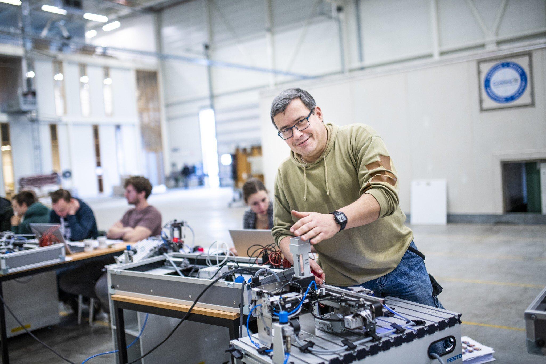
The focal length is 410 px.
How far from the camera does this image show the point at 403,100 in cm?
677

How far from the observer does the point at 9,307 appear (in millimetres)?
3281

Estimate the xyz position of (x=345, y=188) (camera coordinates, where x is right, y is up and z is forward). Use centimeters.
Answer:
(27, -2, 151)

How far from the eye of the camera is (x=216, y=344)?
2.37 meters

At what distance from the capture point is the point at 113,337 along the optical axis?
2387mm

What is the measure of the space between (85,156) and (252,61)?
731 centimetres

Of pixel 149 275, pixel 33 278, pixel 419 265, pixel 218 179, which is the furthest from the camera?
pixel 218 179

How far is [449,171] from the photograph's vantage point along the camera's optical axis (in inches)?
257

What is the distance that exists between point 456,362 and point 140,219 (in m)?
2.88

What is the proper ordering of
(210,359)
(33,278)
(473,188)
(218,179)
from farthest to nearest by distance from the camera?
(218,179)
(473,188)
(33,278)
(210,359)

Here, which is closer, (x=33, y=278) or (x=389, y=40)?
(x=33, y=278)

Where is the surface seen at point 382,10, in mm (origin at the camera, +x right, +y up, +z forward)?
(2802, 4382, 10516)

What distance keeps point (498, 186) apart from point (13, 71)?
14.4m

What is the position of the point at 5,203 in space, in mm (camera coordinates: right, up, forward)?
(-2649, -208, 4082)

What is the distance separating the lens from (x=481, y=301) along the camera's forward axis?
3.25 meters

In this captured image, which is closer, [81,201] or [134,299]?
[134,299]

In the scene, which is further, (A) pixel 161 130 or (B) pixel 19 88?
(A) pixel 161 130

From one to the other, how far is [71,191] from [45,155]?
168 inches

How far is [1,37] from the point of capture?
28.4 feet

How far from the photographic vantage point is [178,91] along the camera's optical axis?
16.9 meters

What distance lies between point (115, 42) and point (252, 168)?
1014cm

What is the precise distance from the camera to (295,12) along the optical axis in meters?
12.1

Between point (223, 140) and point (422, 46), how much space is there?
7691mm
